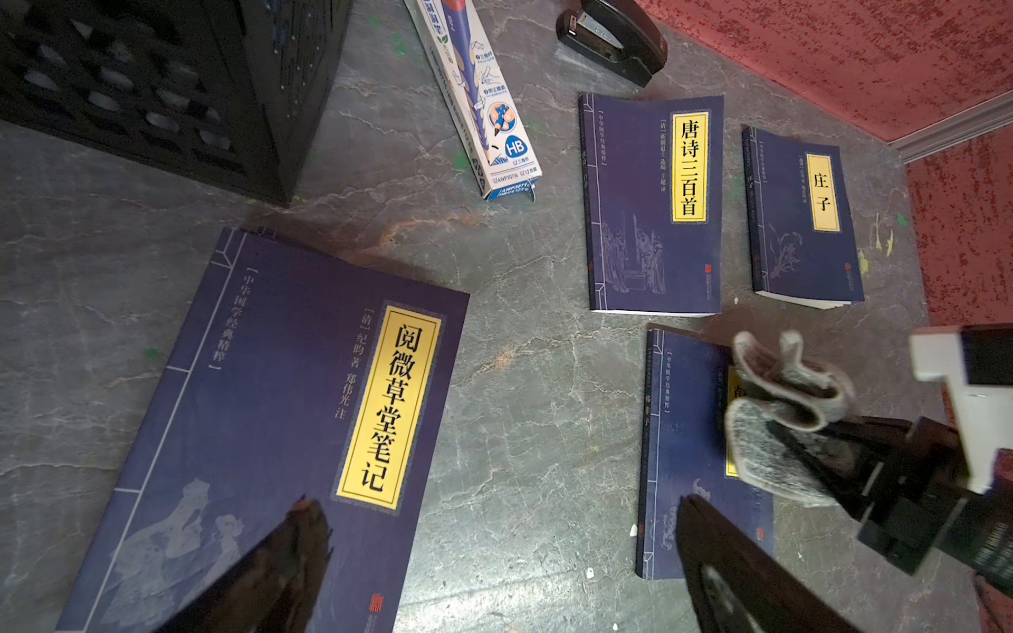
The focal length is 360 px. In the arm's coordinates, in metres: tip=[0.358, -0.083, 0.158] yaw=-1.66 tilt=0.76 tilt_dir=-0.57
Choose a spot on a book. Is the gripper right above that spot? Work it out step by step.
Book: at (697, 466)
Where the gripper would land: (429, 456)
Offset right in the image ~ 0.243 m
Offset up in the image ~ -0.032 m
Image right, in the arm's axes = (cos(yaw), sin(yaw)) = (cos(-1.66), sin(-1.66)) = (-0.089, -0.996)
Image up, in the arm's axes = (-sin(yaw), cos(yaw)) = (0.996, -0.089)
Move = offset right * image right + offset up * image up = 0.243 * (-0.089, -0.996) + (-0.032) * (0.996, -0.089) = (-0.053, -0.239) m
Target = tip + move = (0.358, -0.083) + (-0.053, -0.239) = (0.305, -0.322) m
Distance to move = sqrt((-0.053)**2 + (-0.239)**2) = 0.245 m
Lined up (within 0.02 m)? 0.245 >= 0.02, so no
